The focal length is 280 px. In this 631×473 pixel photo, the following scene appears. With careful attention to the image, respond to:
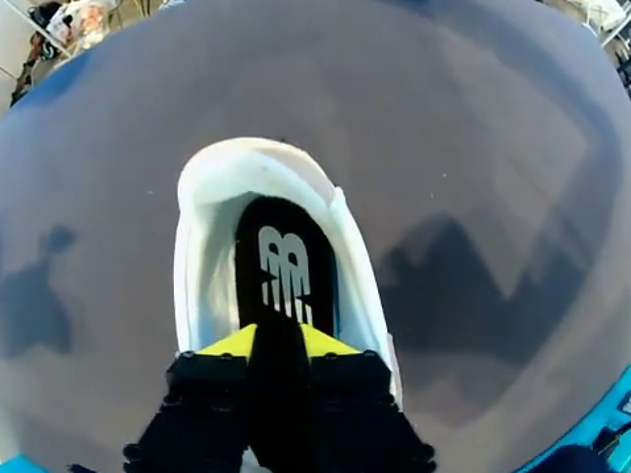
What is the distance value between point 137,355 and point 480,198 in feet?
1.020

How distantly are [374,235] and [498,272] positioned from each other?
11.5 centimetres

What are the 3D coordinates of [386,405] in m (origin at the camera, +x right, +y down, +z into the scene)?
(0.023, 0.051, 0.071)

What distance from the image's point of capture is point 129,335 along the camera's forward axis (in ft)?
0.609

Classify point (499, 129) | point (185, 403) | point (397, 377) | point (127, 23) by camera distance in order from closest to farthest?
1. point (185, 403)
2. point (397, 377)
3. point (499, 129)
4. point (127, 23)

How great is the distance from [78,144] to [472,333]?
40.9 cm

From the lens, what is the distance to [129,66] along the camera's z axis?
206 millimetres

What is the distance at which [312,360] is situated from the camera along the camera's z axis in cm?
8.8

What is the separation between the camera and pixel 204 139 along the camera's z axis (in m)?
0.199

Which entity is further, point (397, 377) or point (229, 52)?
point (229, 52)

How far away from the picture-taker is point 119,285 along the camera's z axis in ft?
0.620

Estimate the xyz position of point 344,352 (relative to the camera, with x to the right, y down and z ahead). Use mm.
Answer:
(11, 42, 94)

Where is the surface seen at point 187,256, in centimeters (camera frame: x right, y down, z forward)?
(-5.4, 0.9, 10.9)

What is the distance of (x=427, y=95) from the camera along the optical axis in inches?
8.04

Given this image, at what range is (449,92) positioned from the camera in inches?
8.07

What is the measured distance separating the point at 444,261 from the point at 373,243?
0.191ft

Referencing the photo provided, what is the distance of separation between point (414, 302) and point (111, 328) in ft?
0.819

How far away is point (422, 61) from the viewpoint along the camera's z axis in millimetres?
207

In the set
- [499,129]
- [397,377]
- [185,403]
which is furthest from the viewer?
[499,129]

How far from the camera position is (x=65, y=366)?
180 mm

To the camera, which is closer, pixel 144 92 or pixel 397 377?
pixel 397 377

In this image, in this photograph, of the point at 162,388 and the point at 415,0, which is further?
the point at 415,0

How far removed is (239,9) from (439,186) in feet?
0.860
